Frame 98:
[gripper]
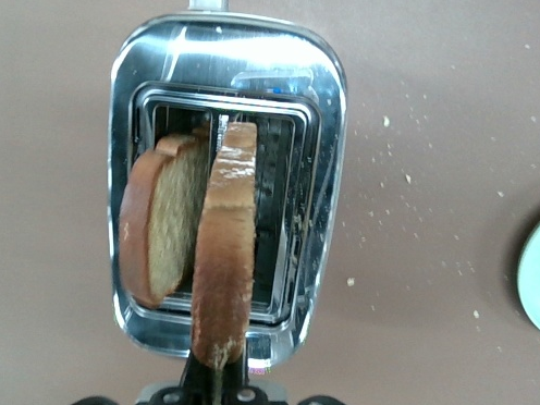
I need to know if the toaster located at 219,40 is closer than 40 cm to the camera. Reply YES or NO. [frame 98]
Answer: YES
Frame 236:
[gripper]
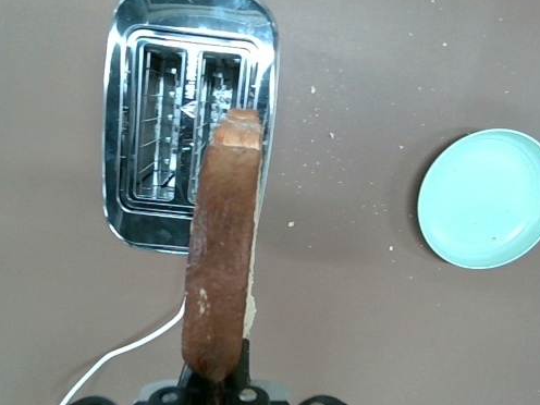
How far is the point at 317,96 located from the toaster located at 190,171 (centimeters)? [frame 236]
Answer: roughly 25 cm
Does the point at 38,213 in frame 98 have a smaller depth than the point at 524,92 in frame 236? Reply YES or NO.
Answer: YES
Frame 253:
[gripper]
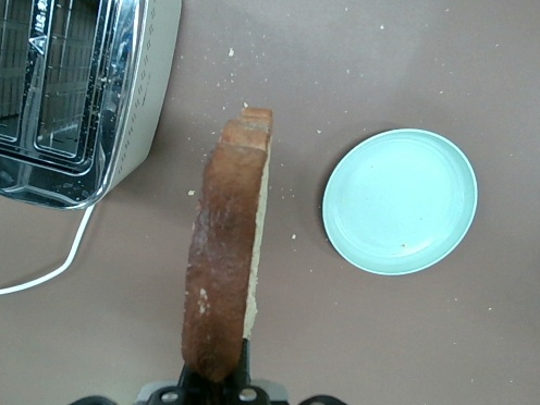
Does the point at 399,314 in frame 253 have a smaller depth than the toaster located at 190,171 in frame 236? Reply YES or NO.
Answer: NO
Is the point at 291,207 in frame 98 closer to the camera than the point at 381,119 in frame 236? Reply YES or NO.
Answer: YES
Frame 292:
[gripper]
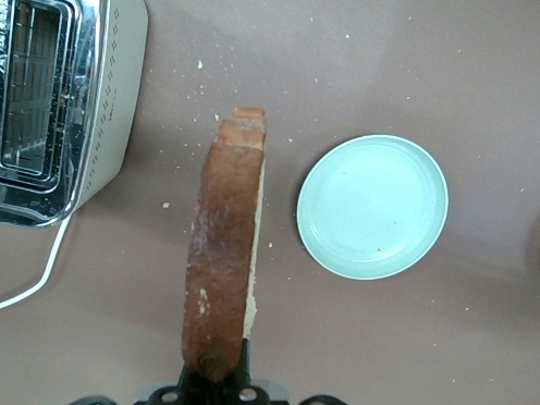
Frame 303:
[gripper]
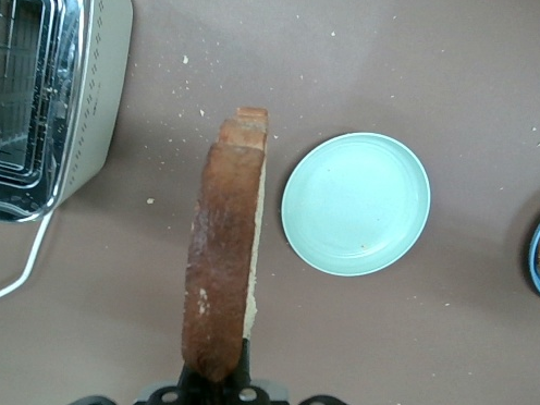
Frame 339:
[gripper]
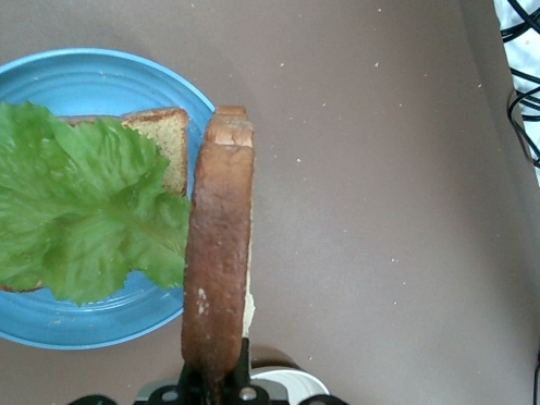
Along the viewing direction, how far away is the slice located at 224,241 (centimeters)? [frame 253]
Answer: roughly 12 cm
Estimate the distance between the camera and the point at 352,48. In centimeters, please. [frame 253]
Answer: roughly 51 cm
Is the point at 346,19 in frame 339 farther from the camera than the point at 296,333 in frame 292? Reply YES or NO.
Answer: NO
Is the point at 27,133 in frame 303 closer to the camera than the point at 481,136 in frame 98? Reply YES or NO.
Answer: YES
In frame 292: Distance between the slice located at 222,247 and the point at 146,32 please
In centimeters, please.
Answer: roughly 43 cm
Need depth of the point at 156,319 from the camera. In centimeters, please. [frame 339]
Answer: roughly 31 cm
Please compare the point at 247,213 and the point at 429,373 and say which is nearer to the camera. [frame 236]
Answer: the point at 247,213
